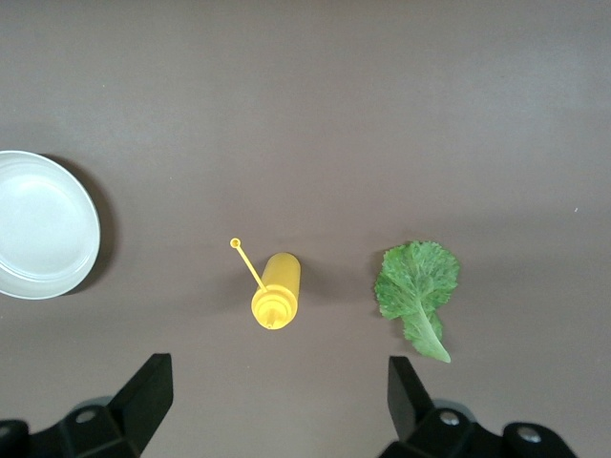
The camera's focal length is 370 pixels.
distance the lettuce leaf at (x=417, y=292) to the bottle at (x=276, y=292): 22 cm
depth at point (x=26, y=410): 56 cm
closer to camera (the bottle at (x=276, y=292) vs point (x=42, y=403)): the bottle at (x=276, y=292)
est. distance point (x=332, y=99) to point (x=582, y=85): 32 cm
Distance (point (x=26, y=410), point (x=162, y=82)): 53 cm
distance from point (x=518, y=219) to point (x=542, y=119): 13 cm
